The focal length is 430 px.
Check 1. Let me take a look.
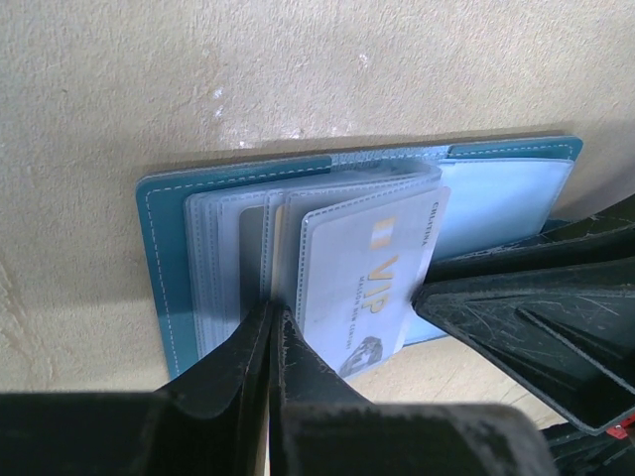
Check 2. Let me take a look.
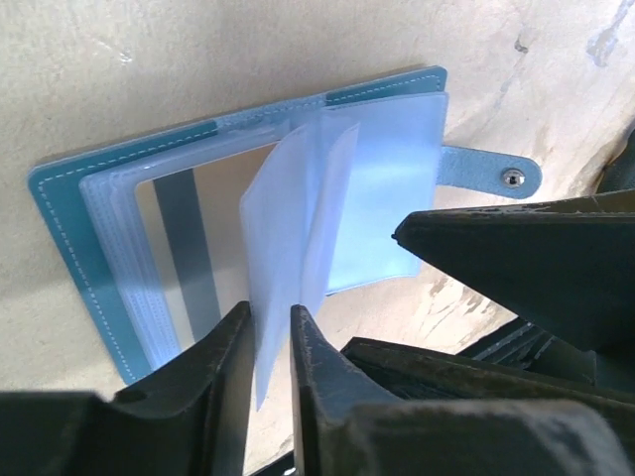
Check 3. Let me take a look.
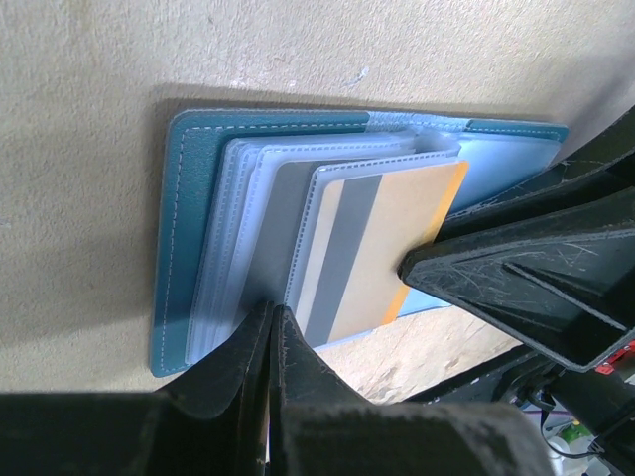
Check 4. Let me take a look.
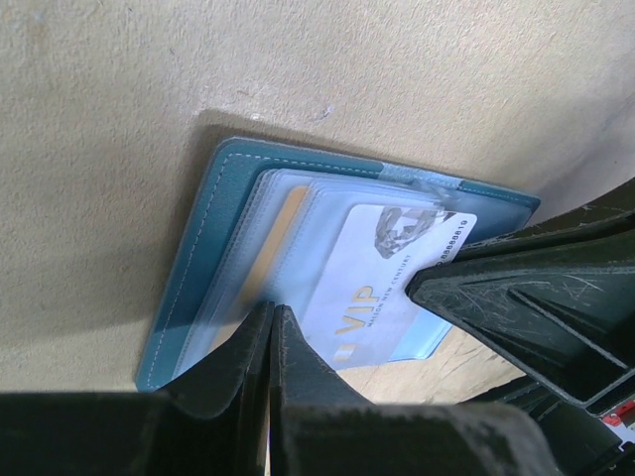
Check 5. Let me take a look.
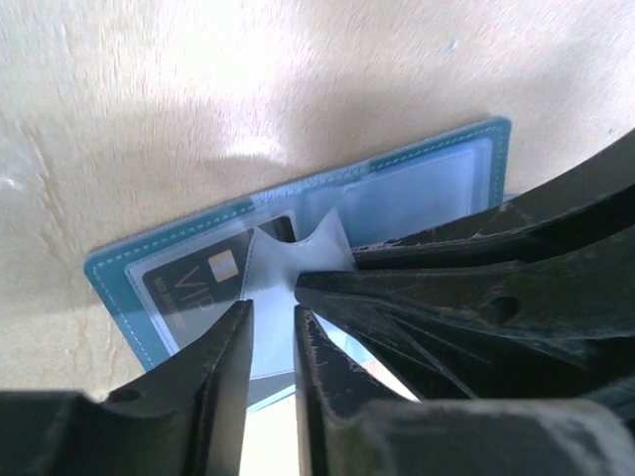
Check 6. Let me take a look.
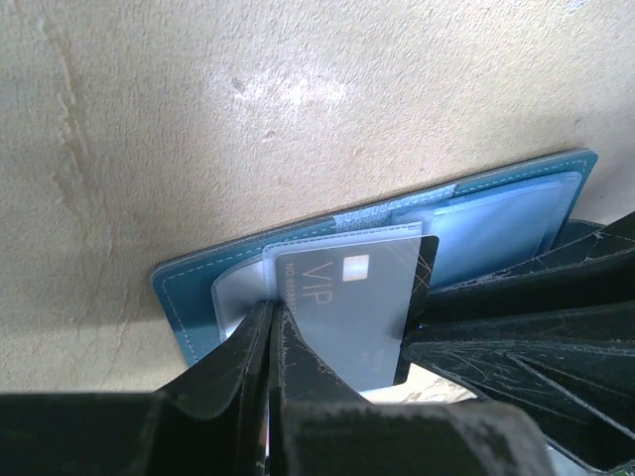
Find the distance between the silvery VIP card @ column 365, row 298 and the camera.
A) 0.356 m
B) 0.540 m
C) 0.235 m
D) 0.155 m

D) 0.155 m

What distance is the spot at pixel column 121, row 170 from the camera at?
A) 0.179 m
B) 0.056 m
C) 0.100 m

C) 0.100 m

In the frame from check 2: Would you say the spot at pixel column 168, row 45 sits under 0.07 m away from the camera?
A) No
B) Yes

A) No

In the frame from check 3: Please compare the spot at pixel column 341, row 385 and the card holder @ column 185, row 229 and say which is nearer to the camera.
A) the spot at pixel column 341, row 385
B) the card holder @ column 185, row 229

A) the spot at pixel column 341, row 385

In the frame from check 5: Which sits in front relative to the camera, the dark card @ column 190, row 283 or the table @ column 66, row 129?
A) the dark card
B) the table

B) the table

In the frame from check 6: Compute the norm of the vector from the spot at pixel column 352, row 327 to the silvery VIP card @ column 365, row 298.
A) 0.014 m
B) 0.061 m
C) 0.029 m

A) 0.014 m

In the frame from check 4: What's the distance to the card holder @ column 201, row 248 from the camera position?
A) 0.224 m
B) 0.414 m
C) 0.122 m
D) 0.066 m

C) 0.122 m

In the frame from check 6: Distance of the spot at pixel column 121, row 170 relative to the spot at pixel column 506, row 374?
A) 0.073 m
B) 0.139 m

B) 0.139 m

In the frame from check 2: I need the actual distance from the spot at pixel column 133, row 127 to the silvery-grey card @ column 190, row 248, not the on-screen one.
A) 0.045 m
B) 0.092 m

A) 0.045 m

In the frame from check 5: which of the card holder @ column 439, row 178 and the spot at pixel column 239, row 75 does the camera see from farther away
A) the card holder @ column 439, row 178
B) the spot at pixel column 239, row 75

A) the card holder @ column 439, row 178

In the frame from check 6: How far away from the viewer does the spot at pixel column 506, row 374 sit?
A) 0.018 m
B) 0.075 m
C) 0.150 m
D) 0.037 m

C) 0.150 m

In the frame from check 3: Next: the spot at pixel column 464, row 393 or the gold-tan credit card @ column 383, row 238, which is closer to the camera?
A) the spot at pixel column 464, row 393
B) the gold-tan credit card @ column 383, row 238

B) the gold-tan credit card @ column 383, row 238

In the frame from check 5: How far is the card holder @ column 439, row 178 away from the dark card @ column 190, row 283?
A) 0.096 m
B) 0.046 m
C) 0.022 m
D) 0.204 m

A) 0.096 m

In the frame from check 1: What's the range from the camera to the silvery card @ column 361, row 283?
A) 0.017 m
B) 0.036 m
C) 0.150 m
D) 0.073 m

C) 0.150 m

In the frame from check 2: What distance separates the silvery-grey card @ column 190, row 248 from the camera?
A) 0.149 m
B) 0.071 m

A) 0.149 m

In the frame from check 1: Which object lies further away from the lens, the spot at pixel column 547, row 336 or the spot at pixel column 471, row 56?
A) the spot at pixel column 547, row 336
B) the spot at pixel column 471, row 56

A) the spot at pixel column 547, row 336

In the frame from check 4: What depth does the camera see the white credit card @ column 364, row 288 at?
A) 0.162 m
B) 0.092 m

A) 0.162 m

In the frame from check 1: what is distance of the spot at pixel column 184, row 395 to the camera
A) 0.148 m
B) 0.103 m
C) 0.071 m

C) 0.071 m

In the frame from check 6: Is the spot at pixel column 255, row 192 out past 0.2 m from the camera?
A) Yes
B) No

B) No

